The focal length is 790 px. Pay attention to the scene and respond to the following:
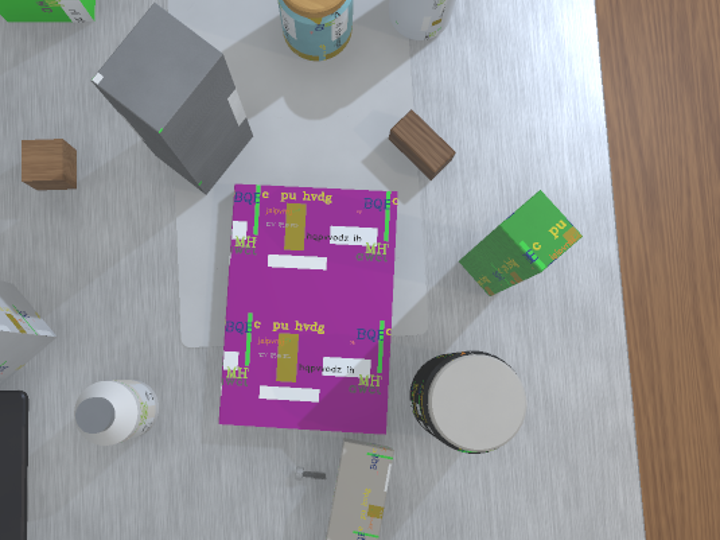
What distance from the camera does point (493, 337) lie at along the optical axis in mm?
775

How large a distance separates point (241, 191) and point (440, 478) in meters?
0.337

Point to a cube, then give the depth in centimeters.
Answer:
(49,164), 74.4 centimeters

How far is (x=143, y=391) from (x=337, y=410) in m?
0.183

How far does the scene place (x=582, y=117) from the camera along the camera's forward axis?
805mm

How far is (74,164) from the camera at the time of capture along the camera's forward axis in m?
0.779

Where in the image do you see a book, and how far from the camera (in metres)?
(308, 309), 0.751 metres

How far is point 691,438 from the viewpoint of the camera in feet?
4.868

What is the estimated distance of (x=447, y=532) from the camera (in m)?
0.751

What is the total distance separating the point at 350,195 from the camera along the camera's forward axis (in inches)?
30.15

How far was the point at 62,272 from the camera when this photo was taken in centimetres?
77.1

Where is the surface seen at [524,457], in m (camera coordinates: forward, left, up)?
(0.762, -0.157, -0.180)

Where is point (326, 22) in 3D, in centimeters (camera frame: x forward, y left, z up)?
(71.4, 3.1, 22.1)

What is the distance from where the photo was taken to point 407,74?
2.637ft

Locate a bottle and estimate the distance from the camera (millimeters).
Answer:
[116,411], 656 millimeters
